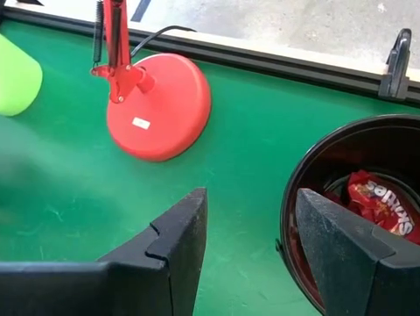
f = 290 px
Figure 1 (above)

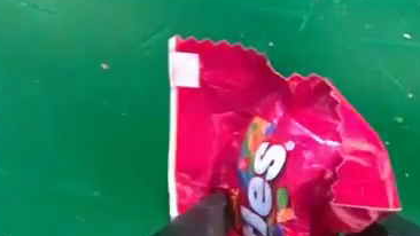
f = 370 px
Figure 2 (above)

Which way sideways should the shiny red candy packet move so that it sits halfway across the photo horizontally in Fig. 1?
left
